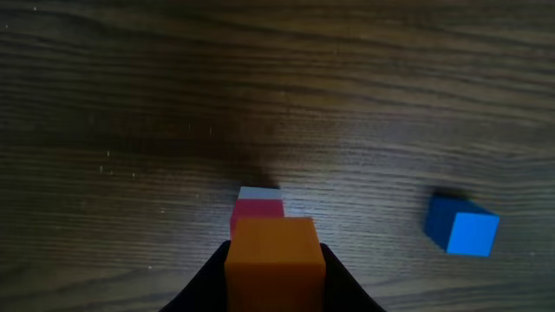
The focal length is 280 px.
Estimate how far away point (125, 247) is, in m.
0.188
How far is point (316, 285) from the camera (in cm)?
8.0
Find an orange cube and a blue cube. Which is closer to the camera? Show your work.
Orange cube: pixel (274, 261), depth ≈ 7.9 cm
Blue cube: pixel (461, 224), depth ≈ 16.1 cm
Compare the depths: 7.9 < 16.1
Answer: orange cube
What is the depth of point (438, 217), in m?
0.176
